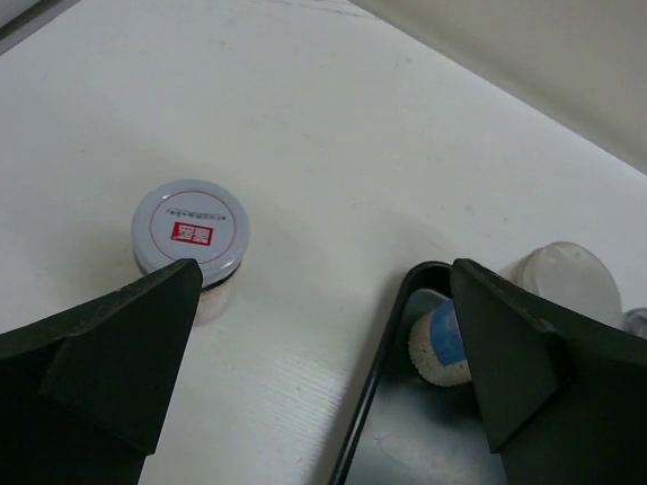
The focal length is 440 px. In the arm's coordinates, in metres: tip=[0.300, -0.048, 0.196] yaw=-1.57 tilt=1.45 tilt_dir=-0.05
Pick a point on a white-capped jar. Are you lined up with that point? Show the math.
White-capped jar: at (186, 219)
Where the gripper would land, going straight down: (231, 380)
Offset right in the image: about -0.048 m
Offset up in the image: about 0.063 m
Image right, in the arm's axes = (cos(yaw), sin(yaw)) = (cos(-1.57), sin(-1.57)) = (0.001, -1.000)
Image up, in the arm's axes = (-sin(yaw), cos(yaw)) = (1.000, 0.001)
Move = offset right * image right + offset up * image up = -0.048 * (0.001, -1.000) + 0.063 * (1.000, 0.001) = (0.063, 0.048) m
Target = tip + move = (0.300, -0.048) + (0.063, 0.048) = (0.363, 0.000) m
Length of the move = sqrt(0.063^2 + 0.048^2) = 0.079 m
Lined up (within 0.02 m)? 0.079 >= 0.02, so no
